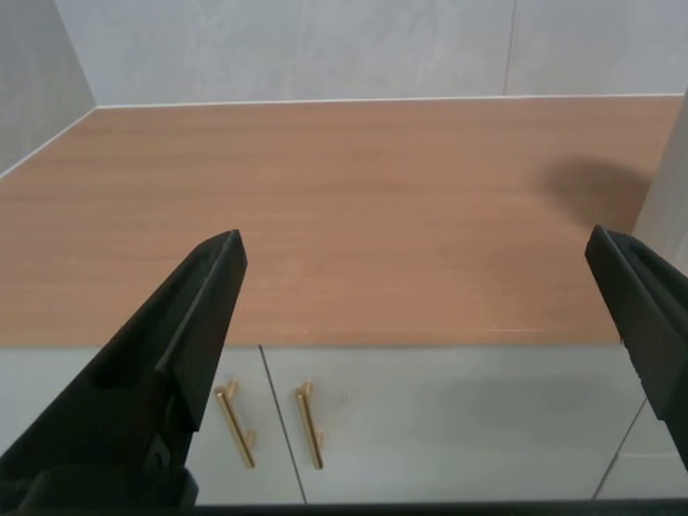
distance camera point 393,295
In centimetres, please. 44 cm
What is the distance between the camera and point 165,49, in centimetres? 86 cm
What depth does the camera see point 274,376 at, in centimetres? 46 cm
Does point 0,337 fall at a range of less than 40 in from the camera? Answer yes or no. Yes
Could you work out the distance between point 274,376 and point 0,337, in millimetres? 251 mm
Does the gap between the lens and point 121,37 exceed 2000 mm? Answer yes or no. No
